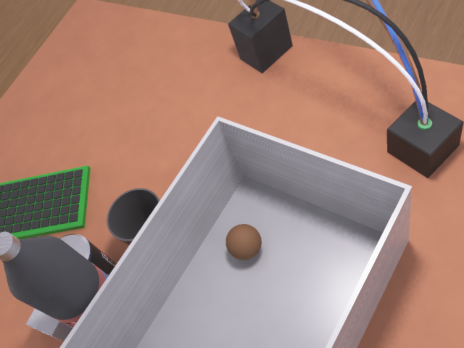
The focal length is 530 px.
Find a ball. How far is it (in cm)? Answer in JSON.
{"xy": [243, 241], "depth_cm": 81.1}
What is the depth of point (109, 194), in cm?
99.4
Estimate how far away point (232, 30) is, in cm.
100.3
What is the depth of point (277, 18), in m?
0.98
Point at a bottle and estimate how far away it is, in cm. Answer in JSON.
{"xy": [50, 276], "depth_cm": 63.9}
